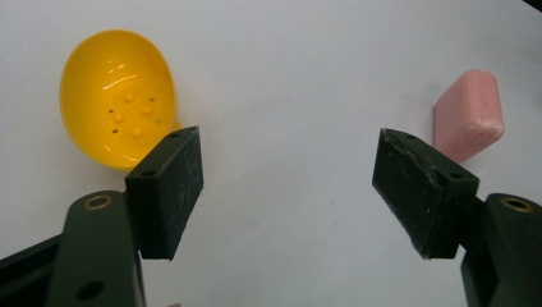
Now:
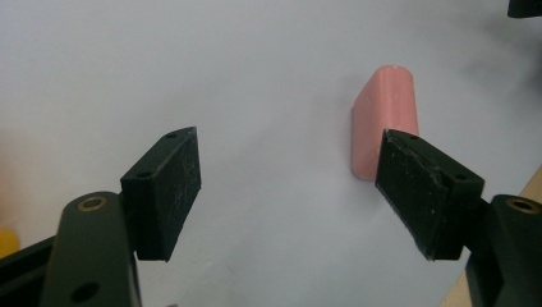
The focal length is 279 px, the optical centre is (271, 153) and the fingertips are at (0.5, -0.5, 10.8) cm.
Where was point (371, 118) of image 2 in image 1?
[458, 108]
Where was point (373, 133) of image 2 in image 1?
[461, 119]
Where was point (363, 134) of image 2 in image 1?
[448, 123]
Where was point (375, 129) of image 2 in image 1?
[462, 118]
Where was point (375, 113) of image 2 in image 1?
[462, 105]
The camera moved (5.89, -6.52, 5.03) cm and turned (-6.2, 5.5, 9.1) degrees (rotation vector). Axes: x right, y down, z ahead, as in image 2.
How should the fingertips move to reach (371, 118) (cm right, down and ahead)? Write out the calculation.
In image 1: (458, 108)
Lens distortion: small
With the camera's turn undone = (458, 108) rotated by (6.2, -5.5, -9.1) degrees = (415, 53)
Disparity in y = 53 - 118 = -65 px
Pixels from centre = 53 - 153 = -100 px
Depth = (focal length × move down - pixels from centre × move ahead) / disparity = (279 × (-6.52) - (-100) × 5.03) / (-65) = (-1819.08 - (-503)) / (-65) = -1316.08 / (-65) = 20.2 cm
Right of the camera = (x - centre x) × depth / focal length = (371 - 271) × 20.2 / 279 = 7.2 cm
Down from the camera = (y - centre y) × depth / focal length = (118 - 153) × 20.2 / 279 = -2.5 cm
Offset = (right, down, depth) - fingertips = (7.2, -2.5, 20.2) - (0.5, -0.5, 10.8) = (6.7, -2.0, 9.4) cm
Would closing now pinch that exact spot? no
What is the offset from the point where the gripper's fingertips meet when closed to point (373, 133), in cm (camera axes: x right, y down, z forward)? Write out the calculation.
In image 1: (461, 119)
Lens distortion: small
With the camera's turn undone = (461, 119) rotated by (6.2, -5.5, -9.1) degrees = (418, 64)
Disparity in y = 64 - 133 = -69 px
Pixels from centre = 64 - 153 = -89 px
Depth = (focal length × move down - pixels from centre × move ahead) / disparity = (279 × (-6.52) - (-89) × 5.03) / (-69) = (-1819.08 - (-447.67)) / (-69) = -1371.41 / (-69) = 19.9 cm
Right of the camera = (x - centre x) × depth / focal length = (373 - 271) × 19.9 / 279 = 7.3 cm
Down from the camera = (y - centre y) × depth / focal length = (133 - 153) × 19.9 / 279 = -1.4 cm
Offset = (right, down, depth) - fingertips = (7.3, -1.4, 19.9) - (0.5, -0.5, 10.8) = (6.8, -0.9, 9.1) cm
Would closing now pinch that exact spot? no
